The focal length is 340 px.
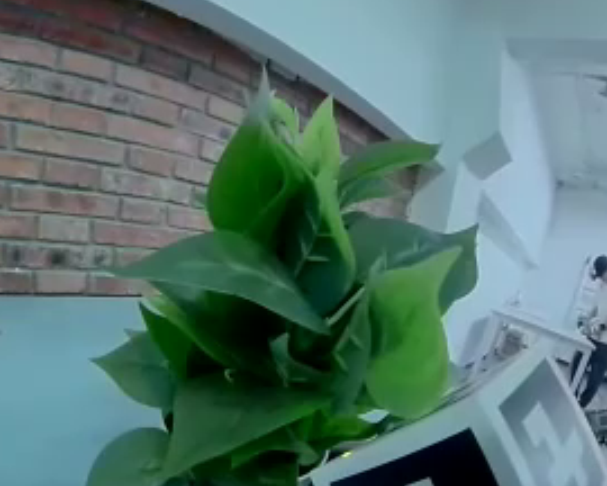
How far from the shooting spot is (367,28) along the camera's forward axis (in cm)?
104.3

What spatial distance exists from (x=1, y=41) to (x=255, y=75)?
1.986 feet

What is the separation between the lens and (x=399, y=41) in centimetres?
119.5

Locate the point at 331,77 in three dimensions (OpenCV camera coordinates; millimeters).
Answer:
(91, -443, 942)

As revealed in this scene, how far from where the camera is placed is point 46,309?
1.538ft

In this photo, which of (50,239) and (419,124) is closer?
(50,239)

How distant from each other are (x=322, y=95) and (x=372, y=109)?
158 mm

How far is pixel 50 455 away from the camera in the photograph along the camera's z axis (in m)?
0.181

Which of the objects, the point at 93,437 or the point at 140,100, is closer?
the point at 93,437

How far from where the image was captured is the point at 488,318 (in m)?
3.723

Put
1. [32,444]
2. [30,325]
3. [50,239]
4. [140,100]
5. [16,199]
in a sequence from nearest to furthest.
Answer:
[32,444], [30,325], [16,199], [50,239], [140,100]

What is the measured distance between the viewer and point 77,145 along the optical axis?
22.52 inches

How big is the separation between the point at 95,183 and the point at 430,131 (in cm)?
129.1

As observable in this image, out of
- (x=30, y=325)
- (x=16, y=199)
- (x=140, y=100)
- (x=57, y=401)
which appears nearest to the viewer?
(x=57, y=401)

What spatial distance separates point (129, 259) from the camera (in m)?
0.685

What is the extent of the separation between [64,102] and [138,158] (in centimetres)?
19.3

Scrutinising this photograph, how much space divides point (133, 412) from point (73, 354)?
152 mm

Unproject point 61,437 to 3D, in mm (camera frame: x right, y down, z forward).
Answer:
(-198, 164, 206)

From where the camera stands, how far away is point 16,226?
1.614 ft

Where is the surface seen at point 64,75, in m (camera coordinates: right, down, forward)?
(-0.424, -0.353, 0.535)

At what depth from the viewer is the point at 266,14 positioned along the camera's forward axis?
29.11 inches

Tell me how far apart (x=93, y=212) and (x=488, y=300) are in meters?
3.766

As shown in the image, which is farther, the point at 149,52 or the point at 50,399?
the point at 149,52
